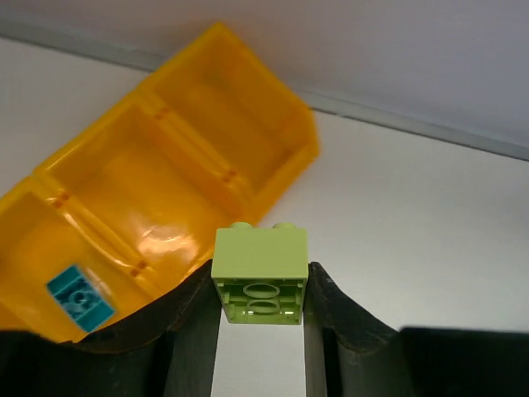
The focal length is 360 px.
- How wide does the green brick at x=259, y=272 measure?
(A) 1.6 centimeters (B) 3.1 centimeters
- B
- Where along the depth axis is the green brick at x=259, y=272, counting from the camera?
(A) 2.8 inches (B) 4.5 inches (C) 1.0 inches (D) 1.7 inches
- B
